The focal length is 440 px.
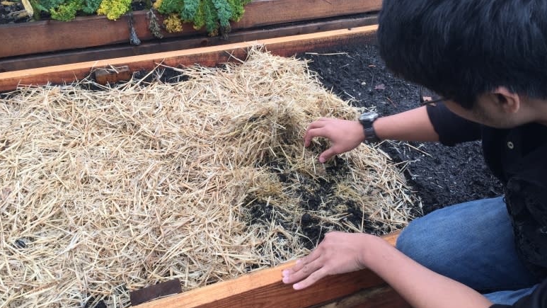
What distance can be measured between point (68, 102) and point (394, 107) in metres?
1.72

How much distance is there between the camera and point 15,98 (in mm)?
2218

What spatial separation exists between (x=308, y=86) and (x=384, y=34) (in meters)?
1.41

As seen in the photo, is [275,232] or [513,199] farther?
[275,232]

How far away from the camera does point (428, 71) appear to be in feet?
3.31

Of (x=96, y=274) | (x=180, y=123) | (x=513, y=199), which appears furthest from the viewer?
(x=180, y=123)

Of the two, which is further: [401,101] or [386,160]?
[401,101]

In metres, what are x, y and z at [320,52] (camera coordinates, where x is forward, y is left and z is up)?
(2.81, -0.30, 0.65)

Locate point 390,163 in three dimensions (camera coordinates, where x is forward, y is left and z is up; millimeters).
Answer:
(2116, -564, -48)

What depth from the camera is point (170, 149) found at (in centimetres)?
201

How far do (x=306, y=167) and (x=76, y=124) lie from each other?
3.68 feet

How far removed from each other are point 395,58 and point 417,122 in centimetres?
70

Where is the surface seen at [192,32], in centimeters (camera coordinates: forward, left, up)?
(281, 51, 78)

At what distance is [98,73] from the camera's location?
2.34 m

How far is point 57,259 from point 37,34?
1.53 metres

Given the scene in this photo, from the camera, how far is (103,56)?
2.69 meters

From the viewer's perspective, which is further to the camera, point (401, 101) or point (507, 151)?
point (401, 101)

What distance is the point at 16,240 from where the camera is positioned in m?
1.63

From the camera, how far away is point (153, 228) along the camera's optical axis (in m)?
1.68

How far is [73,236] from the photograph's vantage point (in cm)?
163

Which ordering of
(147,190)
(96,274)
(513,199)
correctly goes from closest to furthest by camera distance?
1. (513,199)
2. (96,274)
3. (147,190)

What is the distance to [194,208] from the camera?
5.78 ft

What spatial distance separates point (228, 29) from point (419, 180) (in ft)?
4.97
